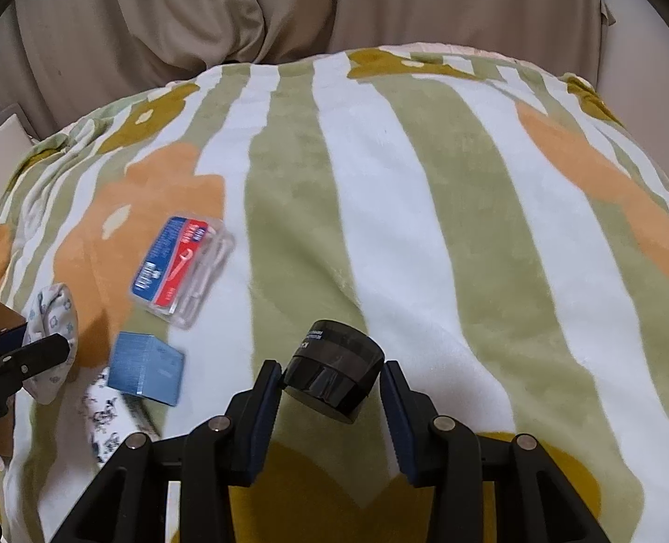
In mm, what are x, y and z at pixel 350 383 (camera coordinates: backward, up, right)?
(-98, -41, 6)

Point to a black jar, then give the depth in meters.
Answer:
(336,368), 0.099 meters

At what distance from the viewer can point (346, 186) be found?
20.1cm

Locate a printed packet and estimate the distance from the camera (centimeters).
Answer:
[105, 422], 11.5 centimeters

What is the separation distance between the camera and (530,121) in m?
0.194

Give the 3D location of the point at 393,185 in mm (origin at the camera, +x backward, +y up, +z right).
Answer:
(-198, 62, 42)

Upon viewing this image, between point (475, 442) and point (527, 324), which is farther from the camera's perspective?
point (527, 324)

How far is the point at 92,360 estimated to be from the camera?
163mm

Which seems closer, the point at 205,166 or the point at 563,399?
the point at 563,399

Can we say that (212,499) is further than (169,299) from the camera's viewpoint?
No

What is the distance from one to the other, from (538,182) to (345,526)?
0.849ft

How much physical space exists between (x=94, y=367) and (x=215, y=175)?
19.9 cm

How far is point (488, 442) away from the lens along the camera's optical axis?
0.065m

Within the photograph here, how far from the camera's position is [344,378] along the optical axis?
98 mm

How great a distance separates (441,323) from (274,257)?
0.117m

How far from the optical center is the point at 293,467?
11.7 cm

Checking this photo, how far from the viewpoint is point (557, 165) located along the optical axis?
173mm

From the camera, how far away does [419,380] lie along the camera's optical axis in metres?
0.140

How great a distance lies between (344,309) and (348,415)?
3.12 inches

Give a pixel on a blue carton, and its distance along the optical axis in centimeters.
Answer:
(147,368), 12.8 centimeters
